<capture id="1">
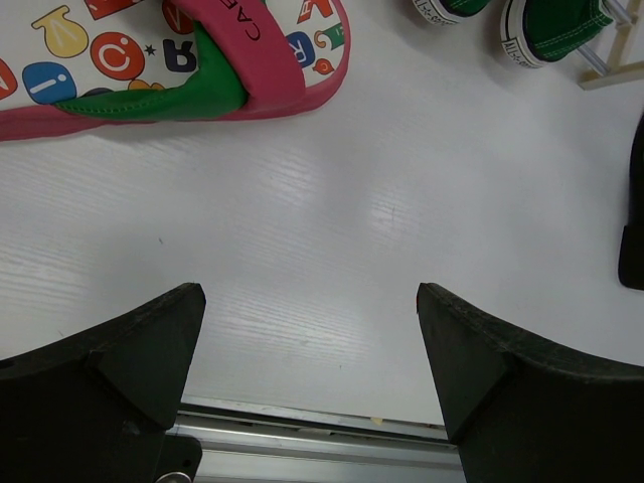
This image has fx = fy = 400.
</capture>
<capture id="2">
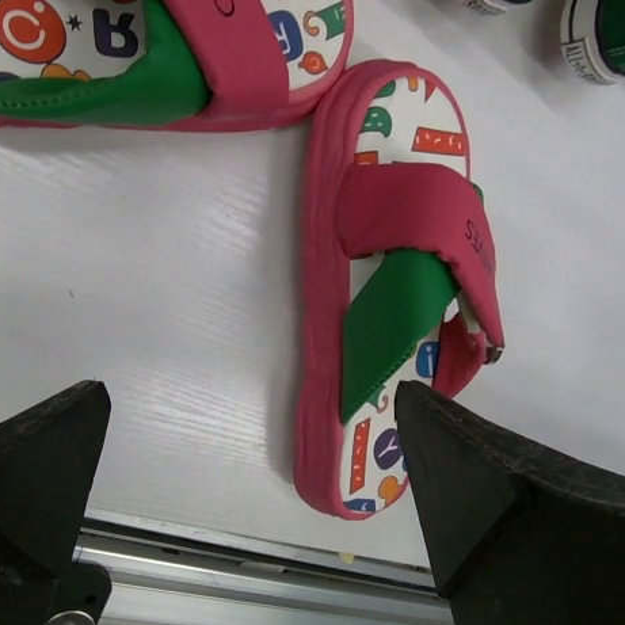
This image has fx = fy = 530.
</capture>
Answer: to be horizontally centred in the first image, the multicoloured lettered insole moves right.
